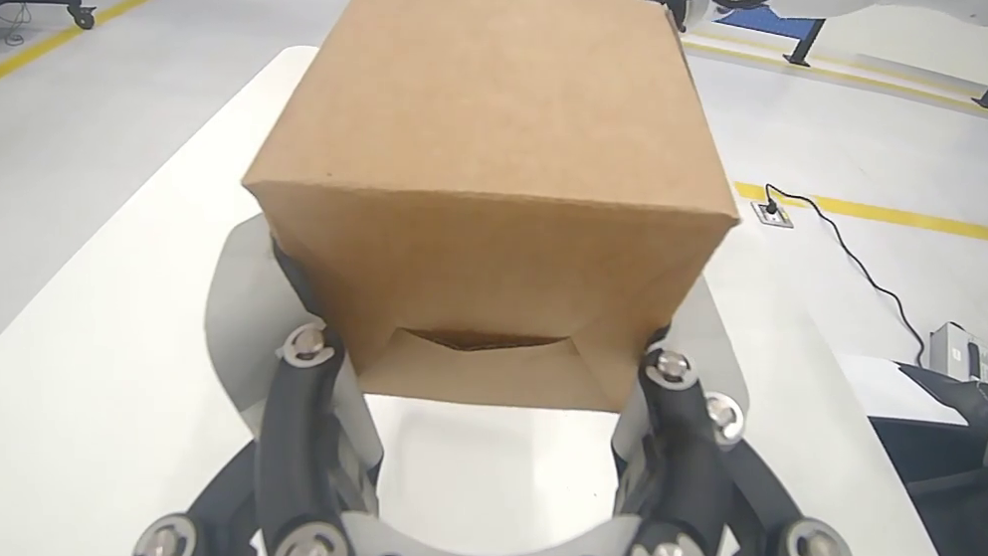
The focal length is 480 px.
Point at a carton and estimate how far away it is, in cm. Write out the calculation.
Position in the image: (491, 160)
Opposite edges: (244, 176), (738, 214)
Span in the image = √((738 − 244)² + (214 − 176)²) = 495 px
Physical span ≈ 8.1 cm
Depth = focal length × physical span / span in the image = 480 × 8.1 / 495 = 7.9 cm
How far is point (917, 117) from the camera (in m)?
2.536
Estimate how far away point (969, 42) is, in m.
2.796
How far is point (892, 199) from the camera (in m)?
1.863
